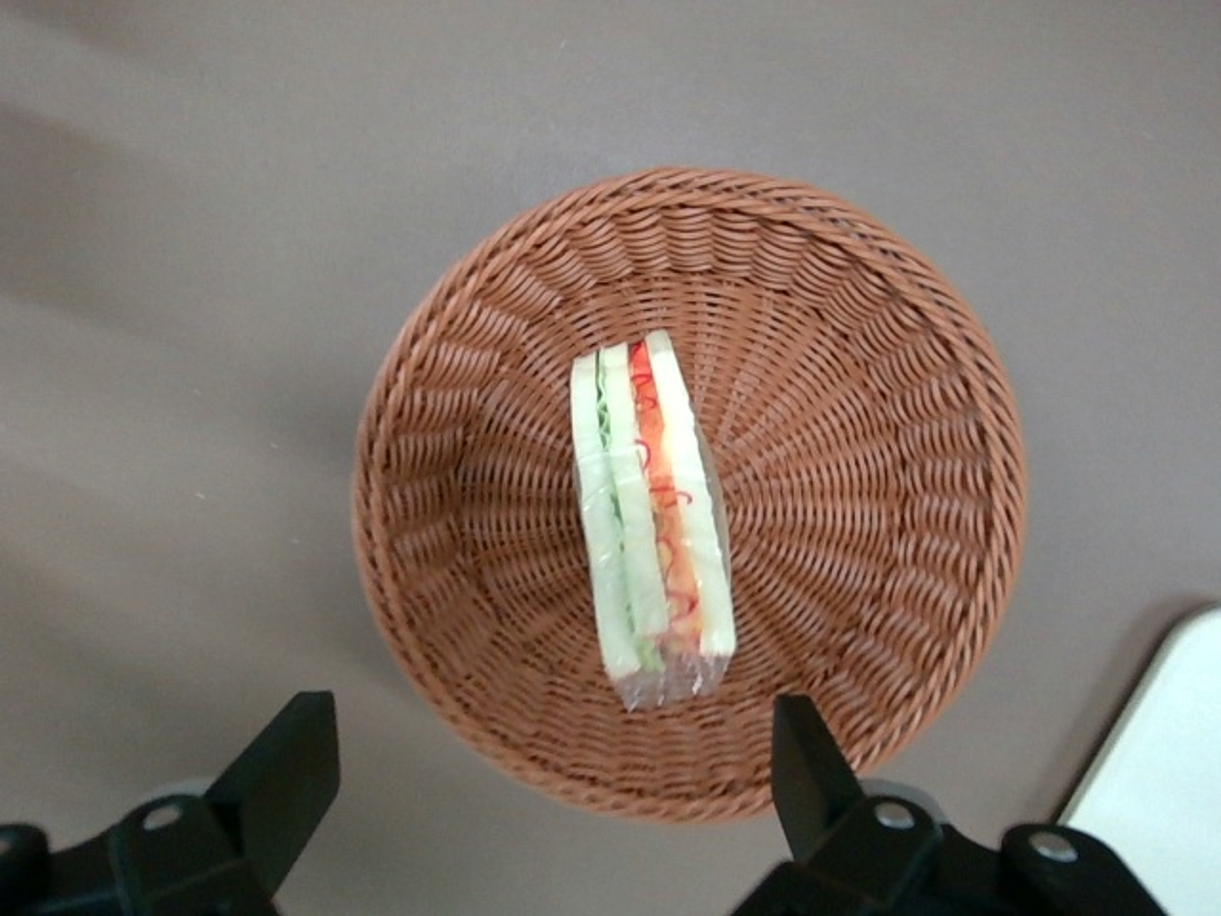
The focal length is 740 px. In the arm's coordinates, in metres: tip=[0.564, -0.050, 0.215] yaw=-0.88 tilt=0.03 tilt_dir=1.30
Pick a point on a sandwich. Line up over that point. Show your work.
Sandwich: pixel (649, 525)
Spot straight below the gripper: (586, 565)
Offset right in the image ~ 0.024 m
Offset up in the image ~ 0.014 m
Image right, in the arm's axes = (cos(yaw), sin(yaw)) = (cos(-0.88), sin(-0.88)) = (0.637, -0.771)
Image up, in the arm's axes = (-sin(yaw), cos(yaw)) = (0.771, 0.637)
Move = offset right * image right + offset up * image up = 0.024 * (0.637, -0.771) + 0.014 * (0.771, 0.637) = (0.026, -0.010) m
New position = tip + move = (0.564, -0.050) + (0.026, -0.010) = (0.590, -0.060) m
Distance to move = sqrt(0.026**2 + (-0.010)**2) = 0.028 m
Lined up before the move (within 0.02 m)? 0.028 >= 0.02, so no
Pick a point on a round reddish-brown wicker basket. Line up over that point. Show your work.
Round reddish-brown wicker basket: pixel (859, 478)
Spot straight below the gripper: (586, 565)
Offset right in the image ~ 0.129 m
Offset up in the image ~ 0.018 m
Image right, in the arm's axes = (cos(yaw), sin(yaw)) = (cos(-0.88), sin(-0.88)) = (0.637, -0.771)
Image up, in the arm's axes = (-sin(yaw), cos(yaw)) = (0.771, 0.637)
Move = offset right * image right + offset up * image up = 0.129 * (0.637, -0.771) + 0.018 * (0.771, 0.637) = (0.096, -0.088) m
New position = tip + move = (0.564, -0.050) + (0.096, -0.088) = (0.660, -0.138) m
Distance to move = sqrt(0.096**2 + (-0.088)**2) = 0.130 m
Lined up before the move (within 0.02 m)? 0.130 >= 0.02, so no
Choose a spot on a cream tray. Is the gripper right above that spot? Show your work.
Cream tray: pixel (1164, 764)
Spot straight below the gripper: (586, 565)
Offset right in the image ~ 0.303 m
Offset up in the image ~ -0.143 m
Image right, in the arm's axes = (cos(yaw), sin(yaw)) = (cos(-0.88), sin(-0.88)) = (0.637, -0.771)
Image up, in the arm's axes = (-sin(yaw), cos(yaw)) = (0.771, 0.637)
Move = offset right * image right + offset up * image up = 0.303 * (0.637, -0.771) + (-0.143) * (0.771, 0.637) = (0.083, -0.325) m
New position = tip + move = (0.564, -0.050) + (0.083, -0.325) = (0.647, -0.375) m
Distance to move = sqrt(0.083**2 + (-0.325)**2) = 0.335 m
Lined up (within 0.02 m)? 0.335 >= 0.02, so no
